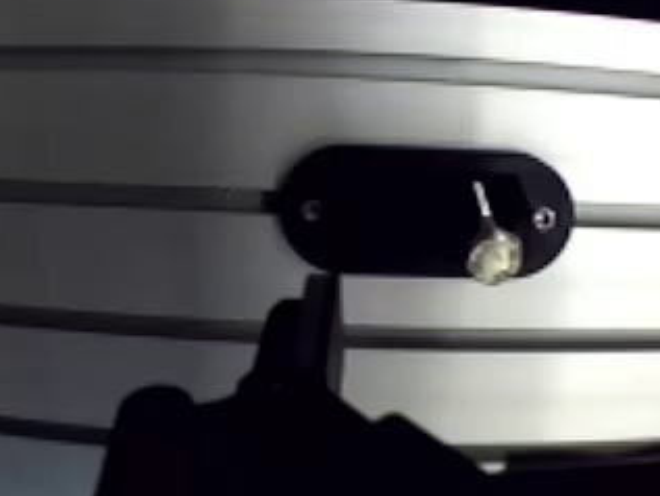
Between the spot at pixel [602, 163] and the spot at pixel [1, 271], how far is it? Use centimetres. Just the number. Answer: 23.3
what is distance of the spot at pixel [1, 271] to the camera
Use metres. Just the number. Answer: 0.295
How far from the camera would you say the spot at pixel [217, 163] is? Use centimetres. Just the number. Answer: 28.3
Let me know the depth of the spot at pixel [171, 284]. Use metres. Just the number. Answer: 0.295
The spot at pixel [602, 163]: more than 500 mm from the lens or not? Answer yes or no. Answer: no
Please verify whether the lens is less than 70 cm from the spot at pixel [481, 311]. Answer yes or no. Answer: yes
